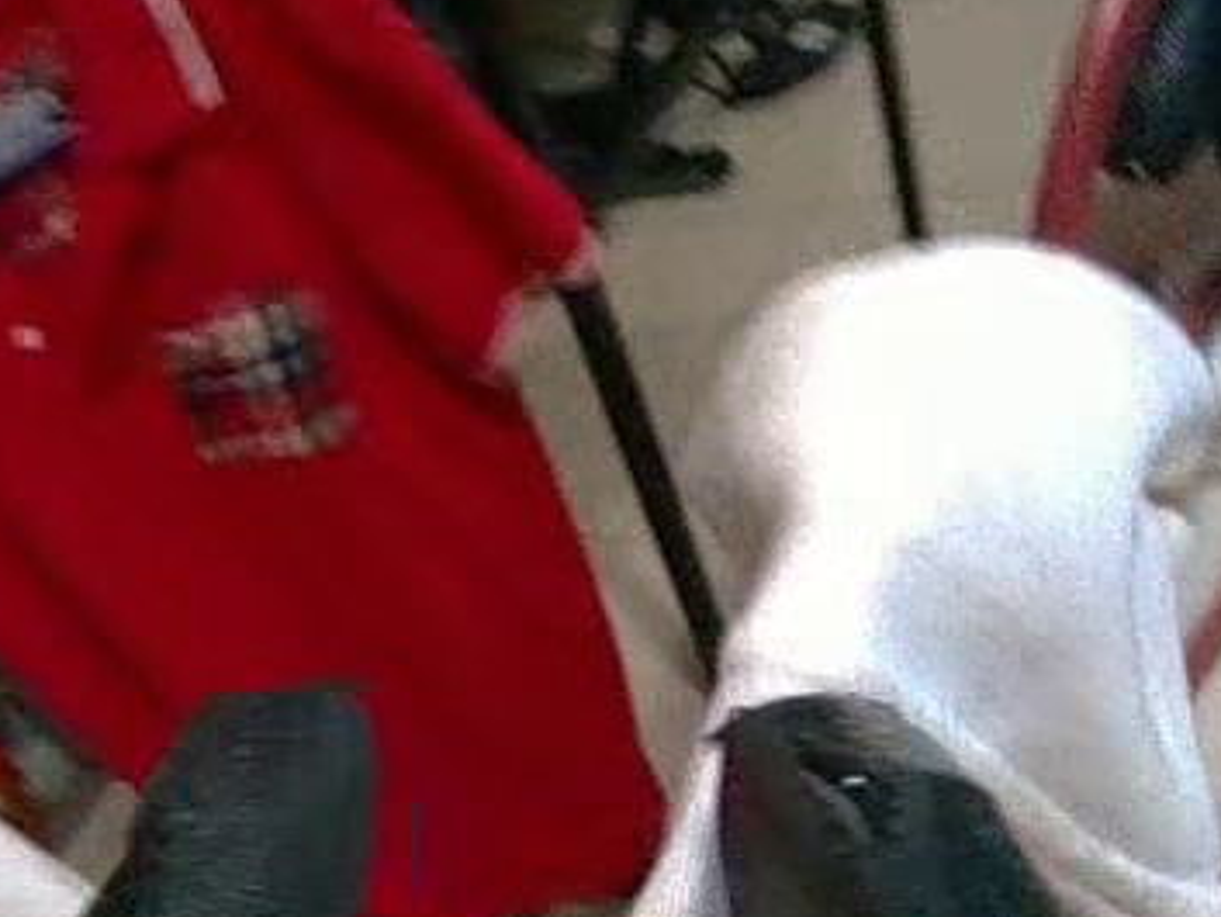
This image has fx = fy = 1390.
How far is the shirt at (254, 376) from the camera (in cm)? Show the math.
Actual size ≈ 38.5 cm
Endpoints: (52, 708), (445, 64)
Apparent size = √((445 - 52)² + (708 - 64)²) = 754 px
Depth = focal length × actual size / apparent size = 1390 × 38.5 / 754 = 71.0 cm
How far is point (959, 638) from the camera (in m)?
0.11
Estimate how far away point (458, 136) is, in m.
0.64
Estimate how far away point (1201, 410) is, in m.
0.13
